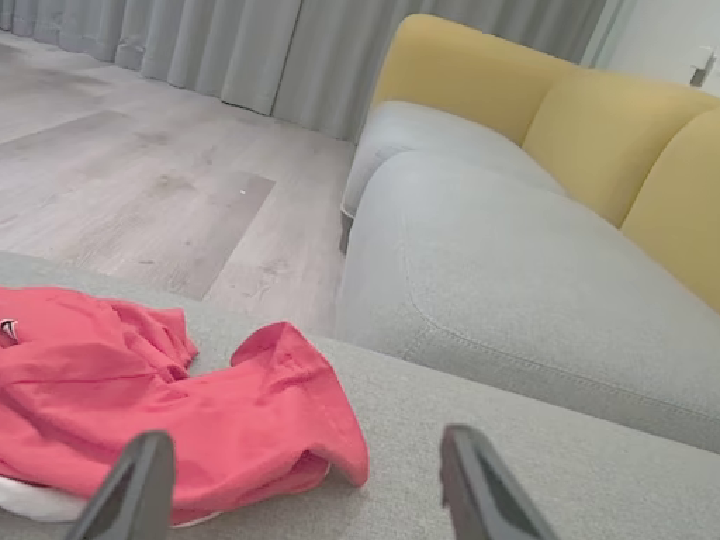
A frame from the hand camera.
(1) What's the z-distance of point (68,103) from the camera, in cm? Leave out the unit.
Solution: 264.3
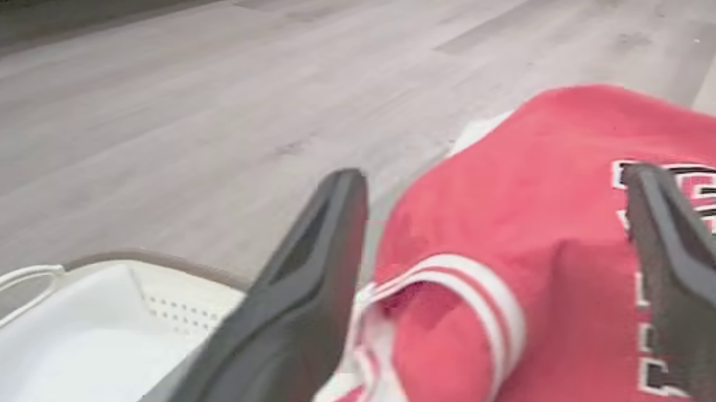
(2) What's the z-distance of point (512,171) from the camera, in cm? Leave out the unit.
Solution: 29.4
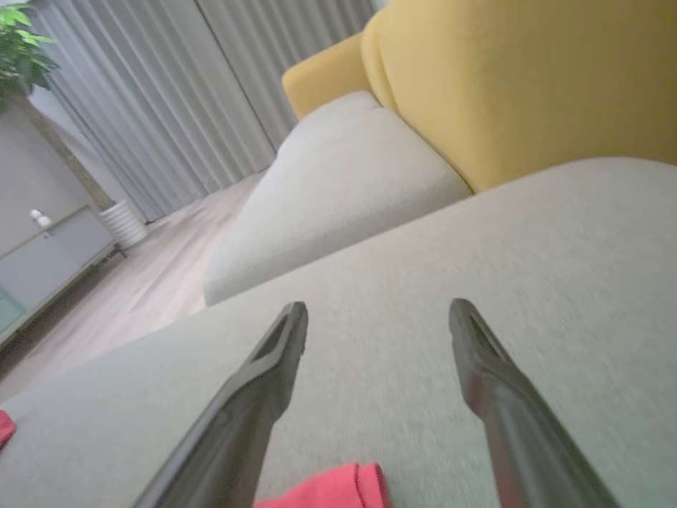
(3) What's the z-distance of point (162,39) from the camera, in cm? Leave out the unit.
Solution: 340.6
